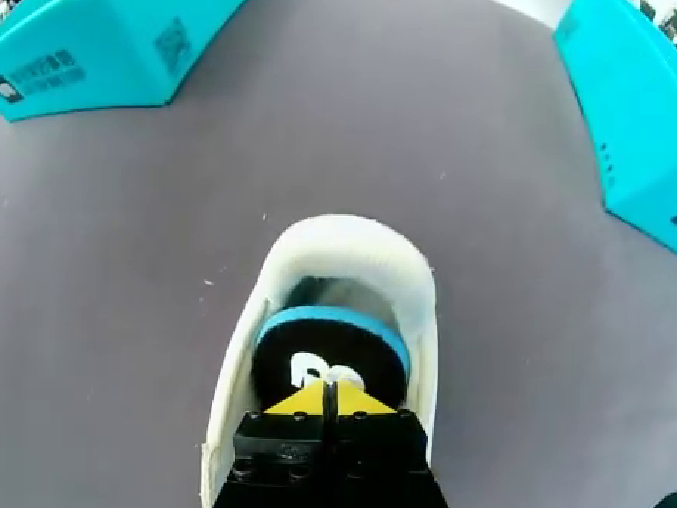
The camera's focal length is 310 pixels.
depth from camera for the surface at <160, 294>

Maybe 18.0 centimetres.

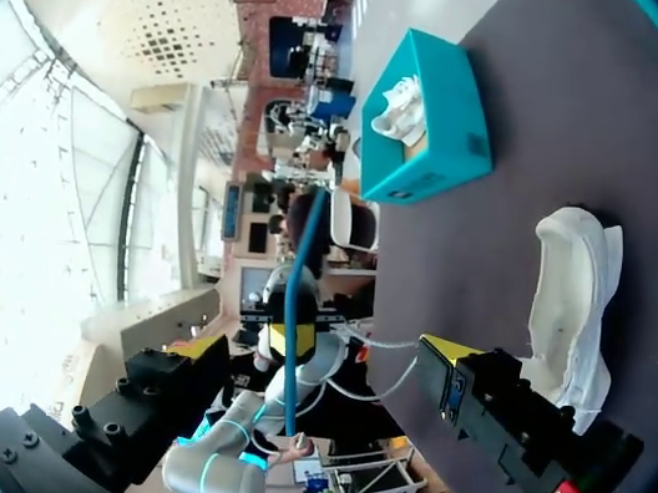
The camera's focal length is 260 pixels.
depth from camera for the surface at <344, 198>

Maybe 186.1 centimetres.

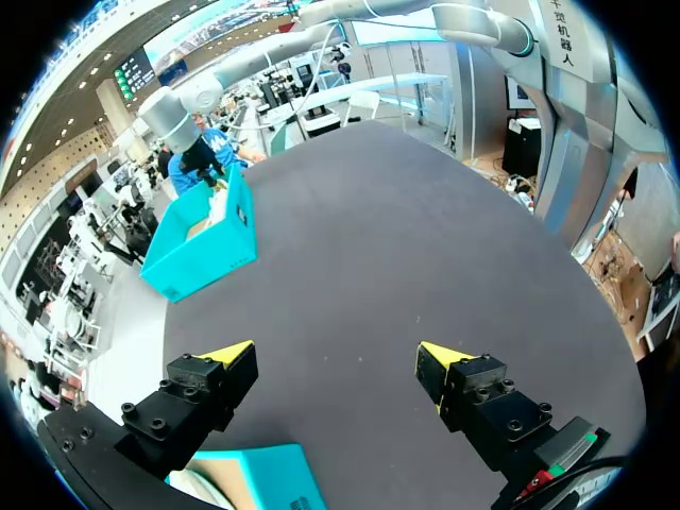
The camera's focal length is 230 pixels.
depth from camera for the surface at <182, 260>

Maybe 43.3 centimetres.

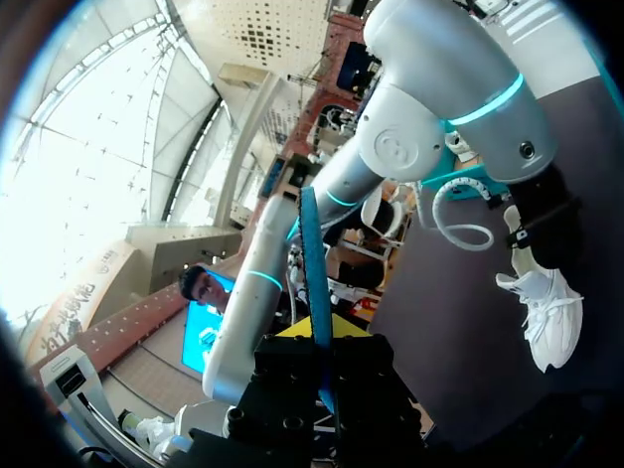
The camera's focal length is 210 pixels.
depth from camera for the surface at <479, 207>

Maybe 49.1 centimetres.

